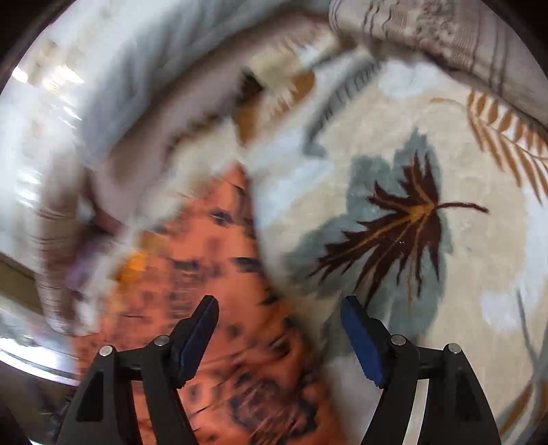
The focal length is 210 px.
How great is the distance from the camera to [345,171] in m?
0.153

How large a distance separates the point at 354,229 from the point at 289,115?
192mm

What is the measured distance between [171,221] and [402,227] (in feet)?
0.867

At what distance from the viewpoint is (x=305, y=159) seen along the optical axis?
0.602 feet

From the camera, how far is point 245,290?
0.144 metres

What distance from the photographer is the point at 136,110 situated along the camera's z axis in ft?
0.806

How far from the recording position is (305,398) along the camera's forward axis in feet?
0.310

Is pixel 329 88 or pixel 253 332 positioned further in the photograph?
pixel 329 88

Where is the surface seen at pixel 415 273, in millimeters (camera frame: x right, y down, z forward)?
(79, 19, 101)

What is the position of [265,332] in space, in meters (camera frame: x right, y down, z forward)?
(-0.008, 0.058, 0.125)

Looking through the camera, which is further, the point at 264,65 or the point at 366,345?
the point at 264,65

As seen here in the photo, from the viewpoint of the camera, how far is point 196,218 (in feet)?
0.710

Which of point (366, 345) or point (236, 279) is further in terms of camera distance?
point (236, 279)

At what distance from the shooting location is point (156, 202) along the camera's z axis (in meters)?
0.355

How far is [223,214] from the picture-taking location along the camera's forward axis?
187 mm

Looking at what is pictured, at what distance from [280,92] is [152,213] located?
0.309 meters

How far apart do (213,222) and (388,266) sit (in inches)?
6.00
